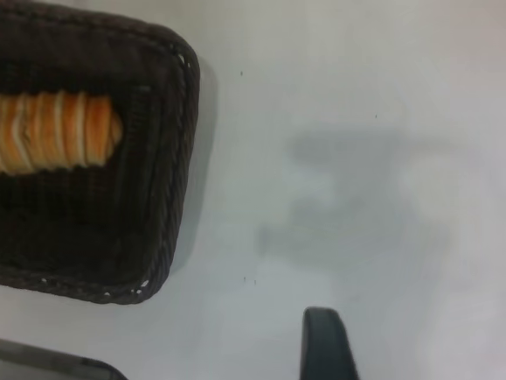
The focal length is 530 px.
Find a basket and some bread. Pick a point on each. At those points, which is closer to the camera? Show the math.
Basket: pixel (170, 175), depth ≈ 37.2 cm
Bread: pixel (34, 133), depth ≈ 41.6 cm
Compare the depths: 37.2 < 41.6
Closer: basket
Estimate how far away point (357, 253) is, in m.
0.47
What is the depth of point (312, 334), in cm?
11.0
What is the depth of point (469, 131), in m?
0.45
